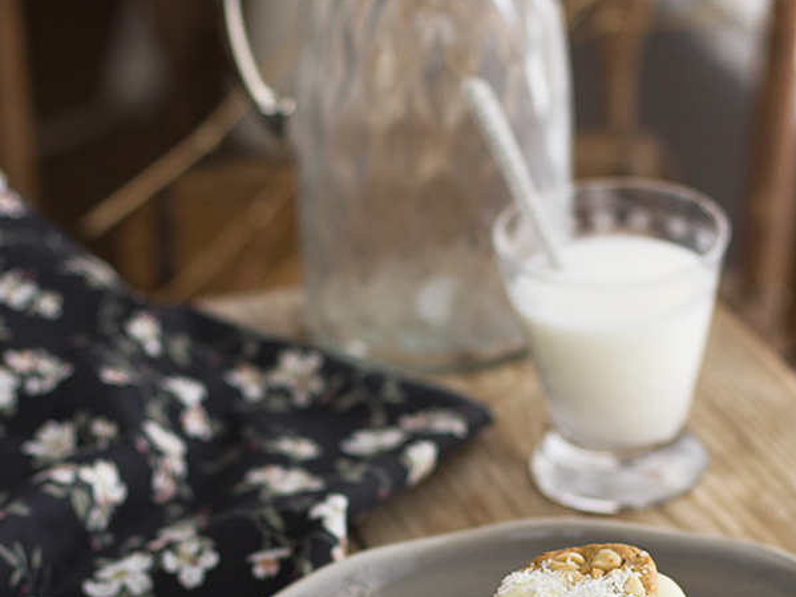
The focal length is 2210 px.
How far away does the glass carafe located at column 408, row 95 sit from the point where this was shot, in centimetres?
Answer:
Roughly 101.9 cm from the viewpoint.
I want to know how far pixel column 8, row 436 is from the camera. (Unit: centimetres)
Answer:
100.0 cm from the camera.
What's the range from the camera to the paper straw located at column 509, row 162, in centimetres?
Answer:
Its depth is about 94.0 cm.
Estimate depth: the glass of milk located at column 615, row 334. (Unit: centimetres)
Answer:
It's 93.0 cm away.
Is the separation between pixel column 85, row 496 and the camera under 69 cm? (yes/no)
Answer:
no
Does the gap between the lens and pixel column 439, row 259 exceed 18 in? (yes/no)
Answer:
yes
